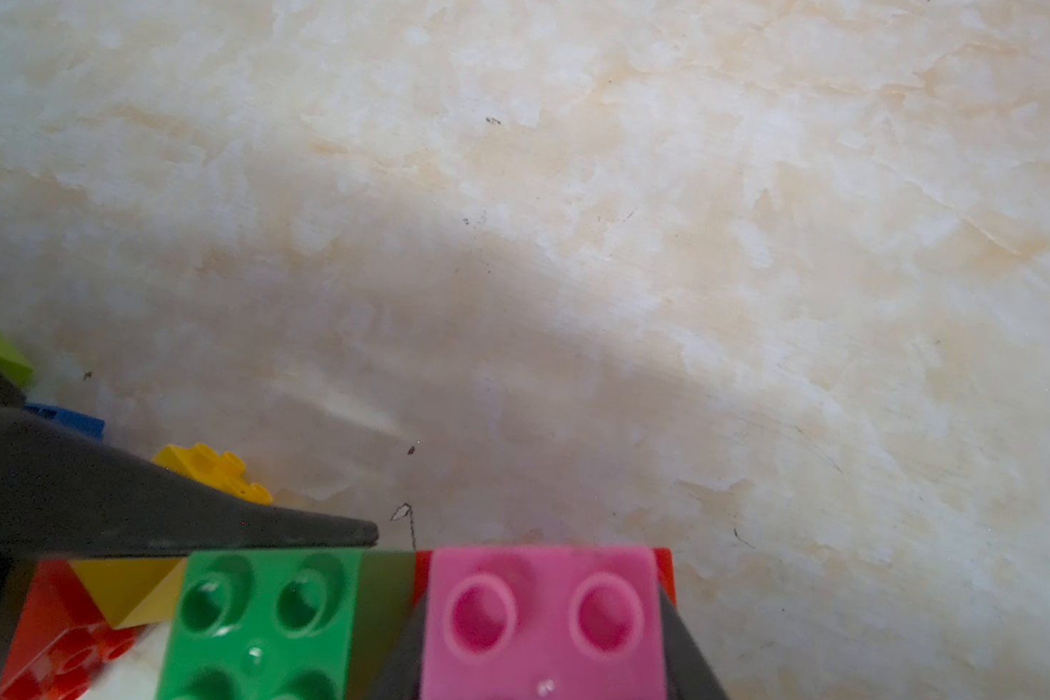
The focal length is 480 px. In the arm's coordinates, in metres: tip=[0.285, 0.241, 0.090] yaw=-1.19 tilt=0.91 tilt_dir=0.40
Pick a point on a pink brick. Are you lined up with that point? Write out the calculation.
Pink brick: at (544, 684)
Going straight down, the gripper lands at: (547, 604)
Error right in the picture ≈ 0.000 m
Error up in the picture ≈ -0.008 m
Picture right, in the arm's axes = (cos(yaw), sin(yaw)) = (cos(-1.19), sin(-1.19)) = (0.372, -0.928)
Picture up, in the arm's axes = (-sin(yaw), cos(yaw)) = (0.928, 0.372)
Move = error right · picture right + error up · picture up = 0.000 · (0.372, -0.928) + (-0.008) · (0.928, 0.372) = (-0.007, -0.003) m
Goal = tip + move = (0.285, 0.241) + (-0.007, -0.003) = (0.278, 0.238) m
Distance to move = √((-0.007)² + (-0.003)²) = 0.008 m
Lined up (within 0.02 m)? 0.008 < 0.02, so yes
